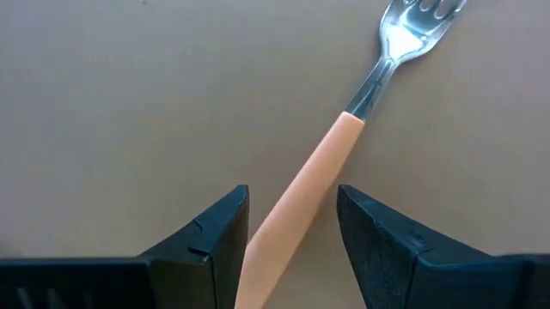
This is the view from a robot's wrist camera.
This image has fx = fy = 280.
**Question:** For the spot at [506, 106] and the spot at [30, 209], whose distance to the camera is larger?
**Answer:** spot at [30, 209]

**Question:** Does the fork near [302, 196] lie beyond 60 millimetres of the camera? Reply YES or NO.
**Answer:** YES

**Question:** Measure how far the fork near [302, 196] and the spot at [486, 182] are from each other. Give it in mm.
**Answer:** 81

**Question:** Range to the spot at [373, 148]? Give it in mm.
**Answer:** 126

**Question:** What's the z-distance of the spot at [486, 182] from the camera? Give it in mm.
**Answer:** 120

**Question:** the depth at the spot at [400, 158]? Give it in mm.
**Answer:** 125

